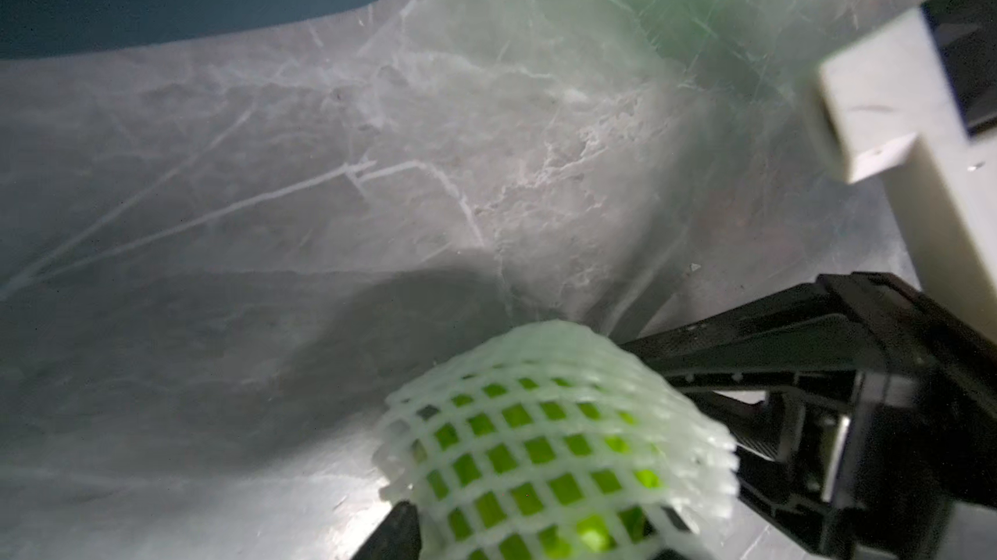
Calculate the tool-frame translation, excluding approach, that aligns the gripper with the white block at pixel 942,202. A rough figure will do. Right 10 centimeters / up 6 centimeters.
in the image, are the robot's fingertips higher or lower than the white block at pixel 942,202 Lower.
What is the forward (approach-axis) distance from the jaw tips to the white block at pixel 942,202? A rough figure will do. 4 centimeters.
